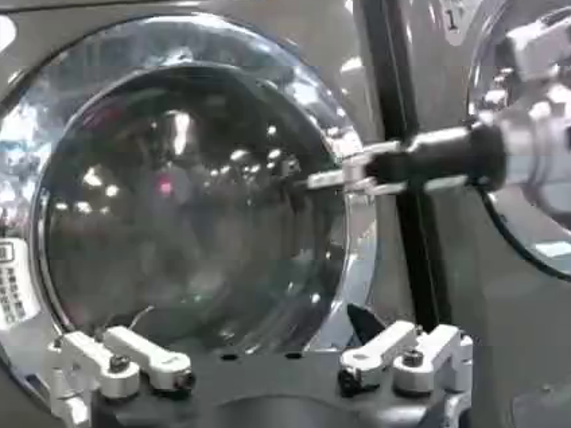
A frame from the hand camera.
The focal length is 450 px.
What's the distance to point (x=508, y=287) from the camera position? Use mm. 791 mm
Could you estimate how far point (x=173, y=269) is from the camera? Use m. 0.586 m
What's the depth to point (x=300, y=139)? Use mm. 659 mm
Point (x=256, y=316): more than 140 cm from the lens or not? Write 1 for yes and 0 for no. 0
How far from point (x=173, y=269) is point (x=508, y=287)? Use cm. 56.4 cm
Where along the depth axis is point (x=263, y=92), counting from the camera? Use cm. 62.5 cm
